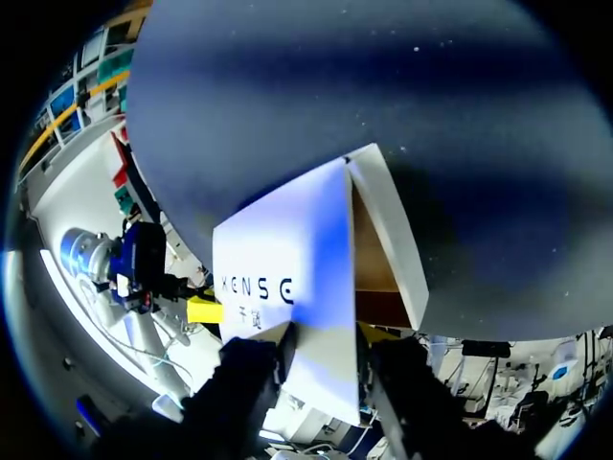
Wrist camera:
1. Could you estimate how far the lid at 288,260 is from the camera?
About 4.8 in
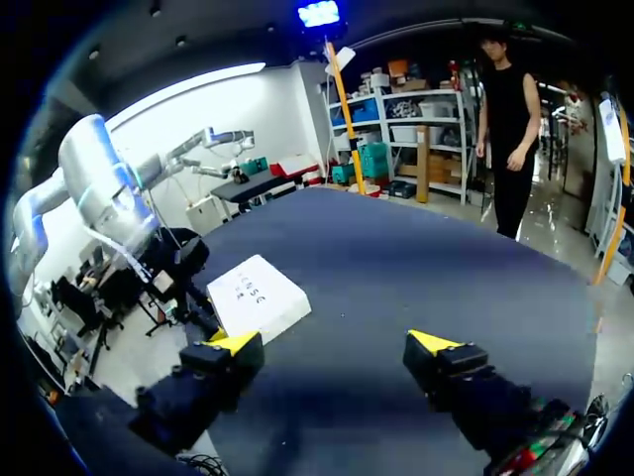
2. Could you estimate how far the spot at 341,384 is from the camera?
About 9.1 in
